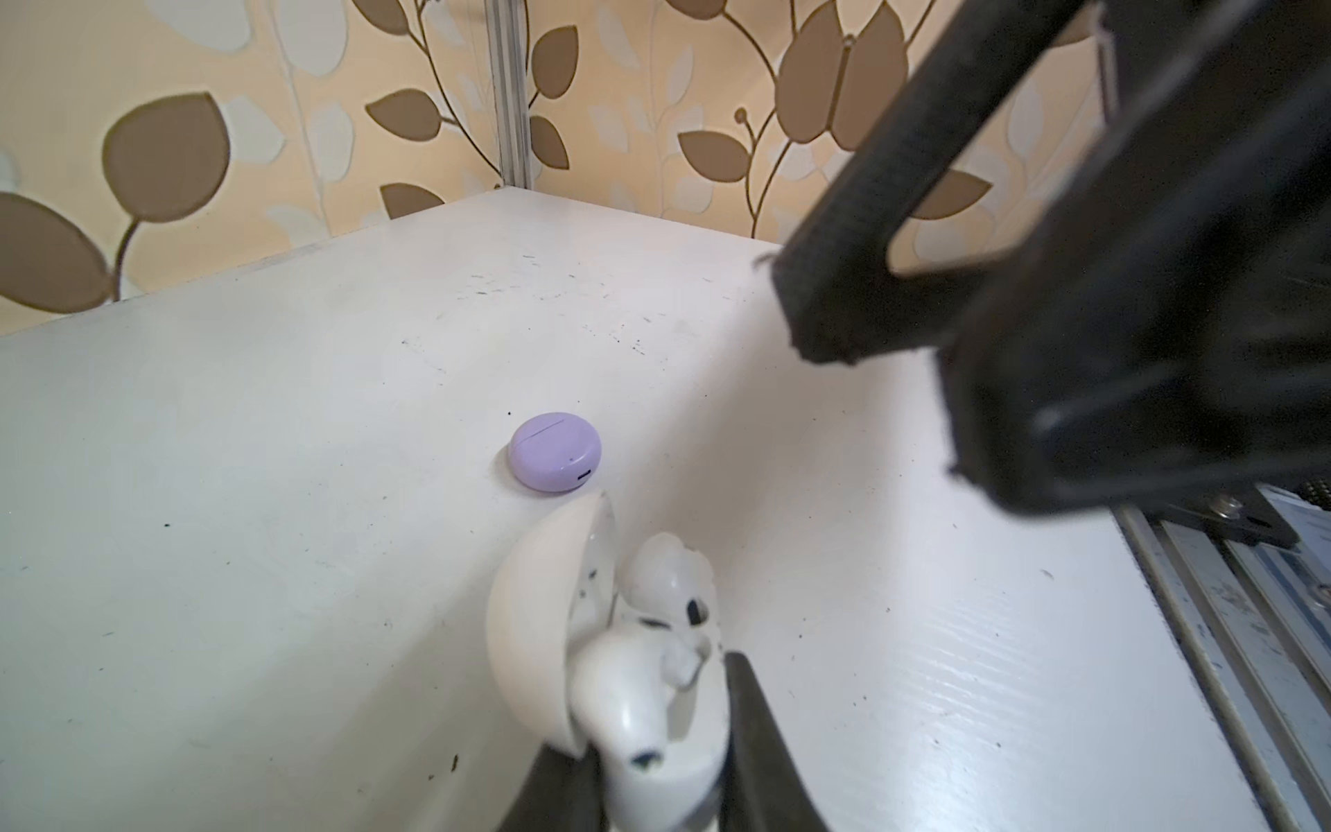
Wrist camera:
the earbud @ 631,668 camera depth: 7.0cm
width of the purple case @ 557,443 in scene: 4.9cm
lens-to-purple case @ 557,443 distance: 25.1cm
